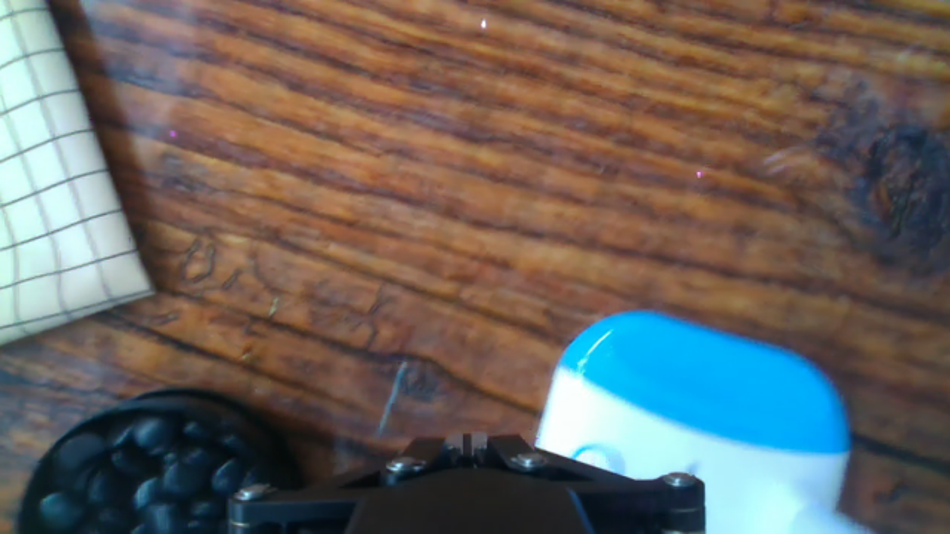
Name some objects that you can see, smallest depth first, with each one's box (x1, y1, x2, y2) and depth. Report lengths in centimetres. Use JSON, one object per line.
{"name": "black round bowl", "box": [16, 389, 303, 534], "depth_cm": 32.7}
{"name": "white and blue container", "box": [537, 312, 867, 534], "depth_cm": 34.2}
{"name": "white checkered cloth", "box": [0, 0, 153, 344], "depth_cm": 35.3}

